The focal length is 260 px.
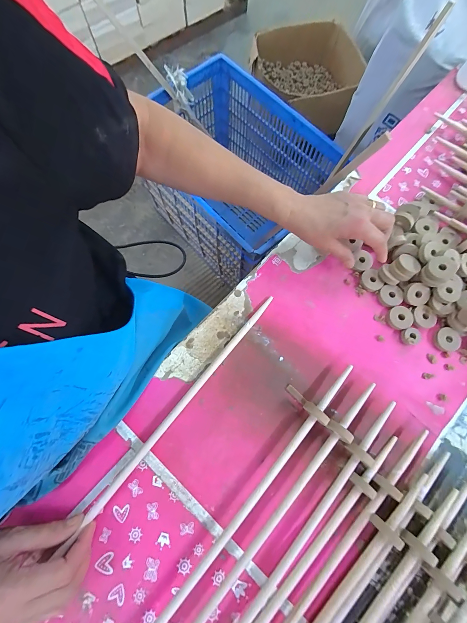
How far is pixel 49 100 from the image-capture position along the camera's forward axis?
16.9 centimetres

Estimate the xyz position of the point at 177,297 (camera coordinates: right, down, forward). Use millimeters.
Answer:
(-98, -24, 453)

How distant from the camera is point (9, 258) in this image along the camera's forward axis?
15.4 cm

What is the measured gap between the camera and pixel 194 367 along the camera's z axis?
370mm

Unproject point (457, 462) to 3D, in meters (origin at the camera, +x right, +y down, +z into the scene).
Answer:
(0.301, 0.204, 0.350)

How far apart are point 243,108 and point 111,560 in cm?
125.6

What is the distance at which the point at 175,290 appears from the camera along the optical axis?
46.7 centimetres

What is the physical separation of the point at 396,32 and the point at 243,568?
1036 mm

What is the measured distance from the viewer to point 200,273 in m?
1.13

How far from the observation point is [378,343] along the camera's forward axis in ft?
1.26

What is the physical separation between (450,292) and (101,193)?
0.47 meters

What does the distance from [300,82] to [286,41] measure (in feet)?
0.53

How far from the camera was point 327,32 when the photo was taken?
1.01 m

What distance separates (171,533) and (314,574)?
0.586ft

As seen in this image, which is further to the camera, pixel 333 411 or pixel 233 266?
pixel 233 266

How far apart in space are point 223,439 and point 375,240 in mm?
332

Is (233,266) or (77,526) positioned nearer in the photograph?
(77,526)

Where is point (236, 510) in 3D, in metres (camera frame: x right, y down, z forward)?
(0.004, 0.250, 0.328)

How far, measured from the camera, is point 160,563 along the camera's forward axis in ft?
1.01

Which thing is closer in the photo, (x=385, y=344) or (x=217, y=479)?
(x=217, y=479)

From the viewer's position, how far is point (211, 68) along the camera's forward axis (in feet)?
2.95
